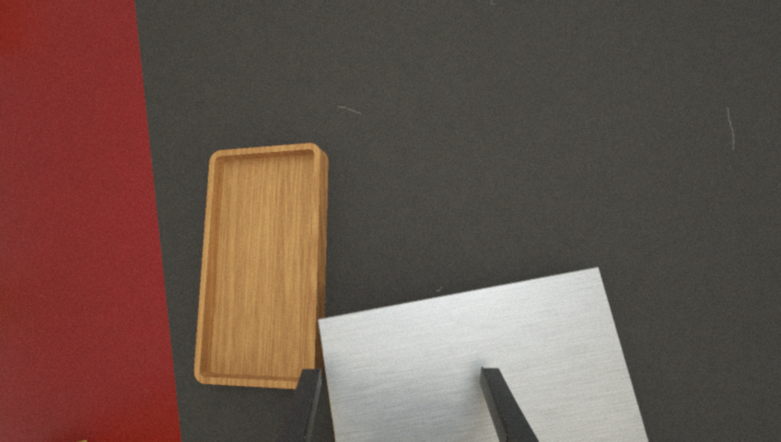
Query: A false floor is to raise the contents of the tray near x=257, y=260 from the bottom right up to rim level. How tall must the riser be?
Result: Roughly 1 centimetre
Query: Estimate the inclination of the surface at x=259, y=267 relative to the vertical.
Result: Roughly 90°
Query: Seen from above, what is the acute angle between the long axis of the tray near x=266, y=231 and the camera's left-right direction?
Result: Roughly 90°
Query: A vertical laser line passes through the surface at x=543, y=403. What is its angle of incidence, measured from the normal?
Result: Roughly 10°
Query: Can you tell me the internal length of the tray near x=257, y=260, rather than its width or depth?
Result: Roughly 12 centimetres
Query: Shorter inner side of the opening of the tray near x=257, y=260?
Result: Roughly 6 centimetres
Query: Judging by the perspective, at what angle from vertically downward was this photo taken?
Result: Roughly 15°
